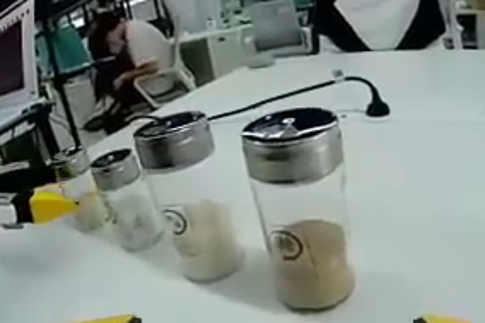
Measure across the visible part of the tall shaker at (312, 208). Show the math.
True size ≈ 4.8 cm
Opposite edges: (259, 213), (346, 206)
Size in pixels = √((346 - 259)² + (213 - 206)²) = 87 px
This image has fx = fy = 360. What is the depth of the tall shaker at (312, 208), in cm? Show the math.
Depth = focal length · true size / size in pixels = 360 · 4.8 / 87 = 19.9 cm
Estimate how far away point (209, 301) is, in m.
0.244
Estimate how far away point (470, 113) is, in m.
0.475
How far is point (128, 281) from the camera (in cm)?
27.6
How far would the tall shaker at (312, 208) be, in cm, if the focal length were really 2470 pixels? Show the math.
Depth = focal length · true size / size in pixels = 2470 · 4.8 / 87 = 136.3 cm
